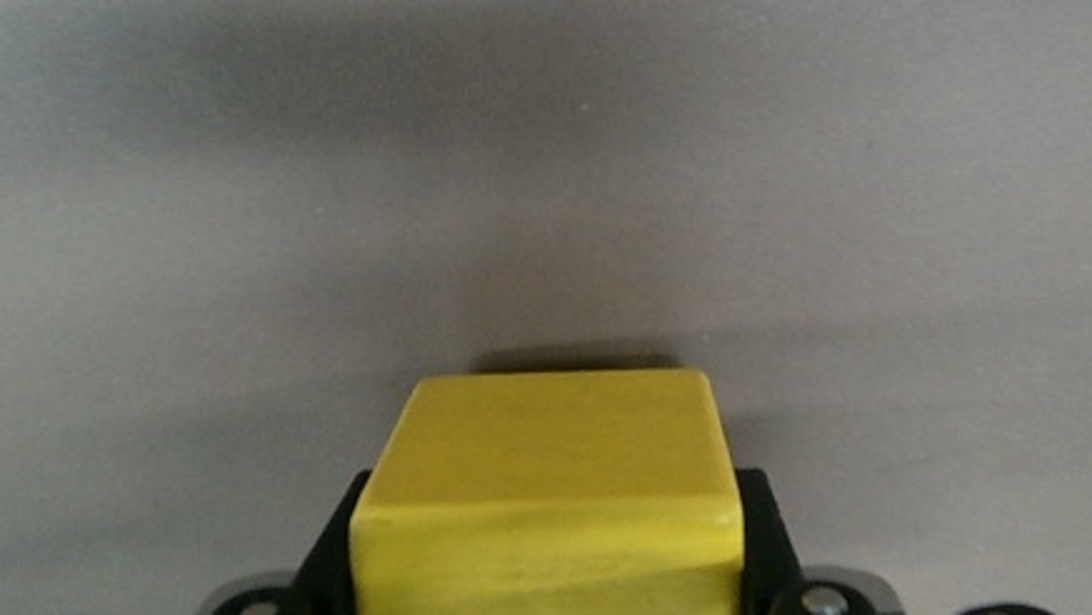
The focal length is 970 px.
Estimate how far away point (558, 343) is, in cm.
17.4
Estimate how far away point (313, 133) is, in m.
0.16
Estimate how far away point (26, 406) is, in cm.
17.3
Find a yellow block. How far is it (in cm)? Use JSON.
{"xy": [550, 516], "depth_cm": 12.5}
